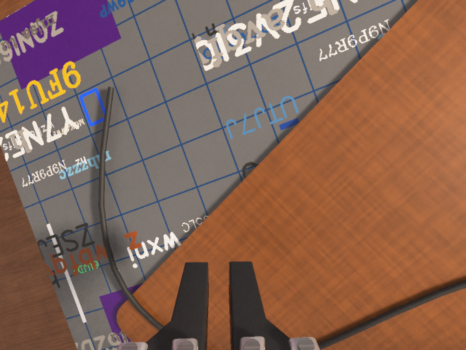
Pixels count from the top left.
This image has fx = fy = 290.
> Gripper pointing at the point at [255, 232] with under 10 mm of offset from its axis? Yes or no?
no
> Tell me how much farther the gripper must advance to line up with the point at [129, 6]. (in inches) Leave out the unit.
4.5
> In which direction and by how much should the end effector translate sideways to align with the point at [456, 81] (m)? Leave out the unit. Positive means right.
0.113
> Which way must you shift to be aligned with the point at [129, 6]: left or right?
left
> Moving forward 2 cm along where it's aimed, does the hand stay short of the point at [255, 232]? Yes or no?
yes
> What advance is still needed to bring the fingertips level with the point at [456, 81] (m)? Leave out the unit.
0.055
